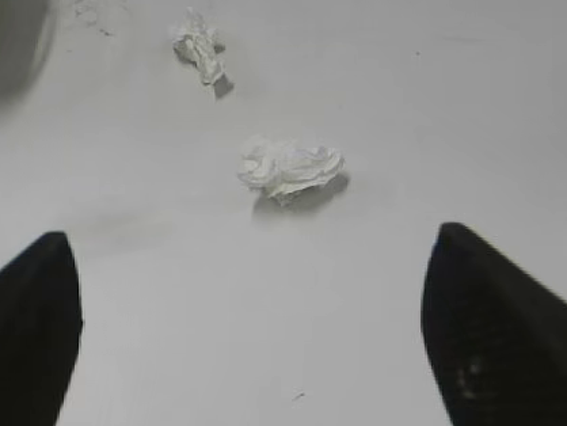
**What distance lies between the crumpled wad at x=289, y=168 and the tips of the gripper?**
From the end effector fingertips to the crumpled wad at x=289, y=168 it is 25.2 centimetres.

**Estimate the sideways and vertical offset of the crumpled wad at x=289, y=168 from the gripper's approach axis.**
To center the crumpled wad at x=289, y=168 on the tool axis, the gripper moves 2.3 centimetres to the right and 9.3 centimetres down.

